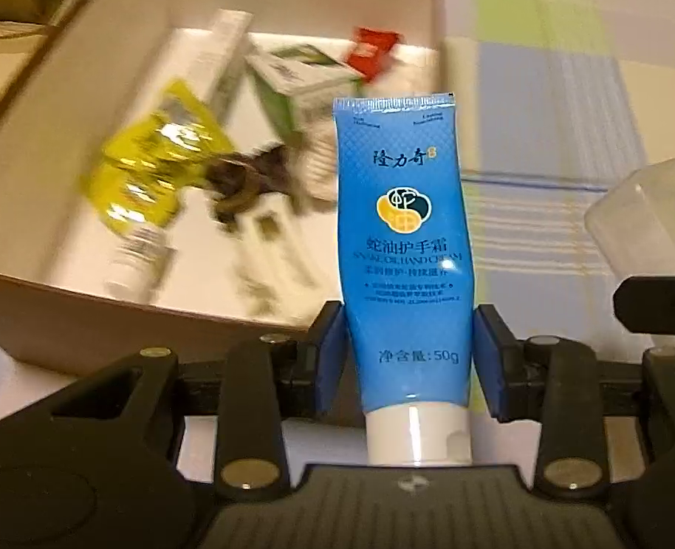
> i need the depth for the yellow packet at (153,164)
Looks like 34.6 cm.
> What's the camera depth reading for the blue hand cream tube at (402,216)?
Its depth is about 16.0 cm.
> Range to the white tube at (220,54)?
Maybe 38.6 cm.
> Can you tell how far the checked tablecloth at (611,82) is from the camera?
43.5 cm, roughly.
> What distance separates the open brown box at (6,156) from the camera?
Approximately 26.8 cm.
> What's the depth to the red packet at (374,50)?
41.0 cm from the camera.
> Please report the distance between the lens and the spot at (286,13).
The depth is 43.6 cm.
